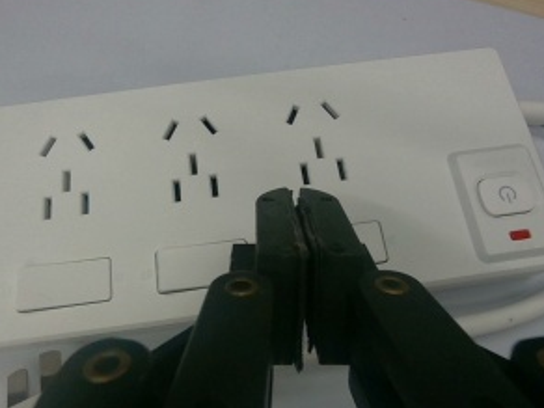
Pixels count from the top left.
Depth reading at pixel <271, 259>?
about 77 mm
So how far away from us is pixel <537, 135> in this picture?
about 173 mm
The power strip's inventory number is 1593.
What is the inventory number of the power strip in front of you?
The power strip's inventory number is 1593.
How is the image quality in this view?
The image is slightly soft and grainy, with rather dim lighting.
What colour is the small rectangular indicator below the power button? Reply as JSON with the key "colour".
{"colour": "red"}
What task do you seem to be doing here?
Operating a power strip
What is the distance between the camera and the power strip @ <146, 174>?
about 138 mm
